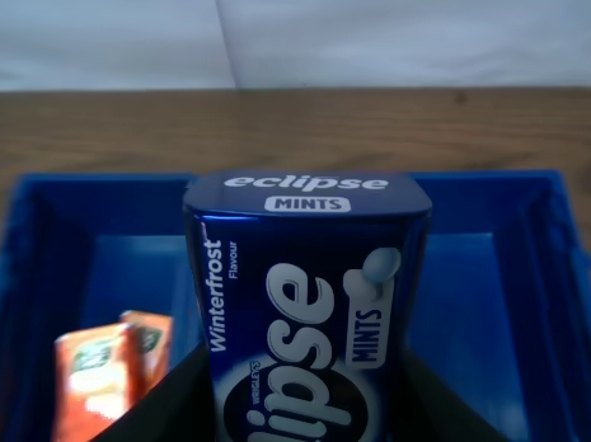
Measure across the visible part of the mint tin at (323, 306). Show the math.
Physical size: about 3.3 cm
Edge pixels: (200, 306), (407, 306)
Apparent size = 407 - 200 = 207 px
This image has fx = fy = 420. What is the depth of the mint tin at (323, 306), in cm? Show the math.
Depth = focal length * physical size / apparent size = 420 * 3.3 / 207 = 6.7 cm
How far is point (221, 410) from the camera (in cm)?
7.3
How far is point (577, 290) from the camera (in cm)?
20.4
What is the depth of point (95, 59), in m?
0.307
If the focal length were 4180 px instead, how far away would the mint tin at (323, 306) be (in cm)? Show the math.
Depth = focal length * physical size / apparent size = 4180 * 3.3 / 207 = 66.6 cm
